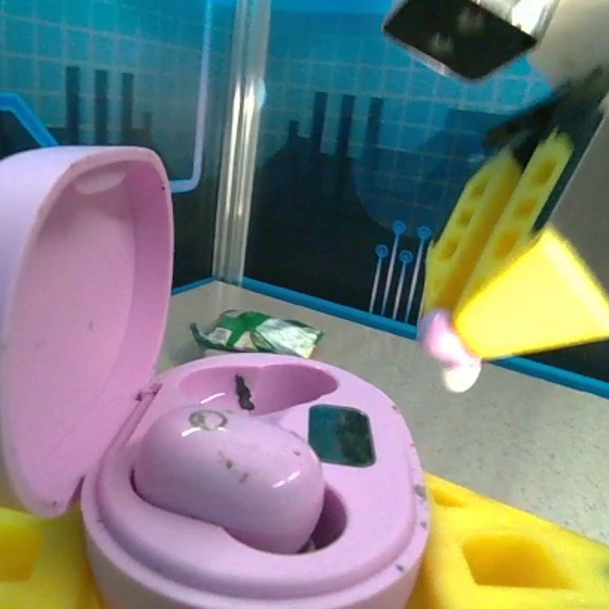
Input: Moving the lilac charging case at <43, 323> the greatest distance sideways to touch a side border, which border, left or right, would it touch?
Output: right
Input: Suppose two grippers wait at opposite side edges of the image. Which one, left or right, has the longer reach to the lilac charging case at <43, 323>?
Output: right
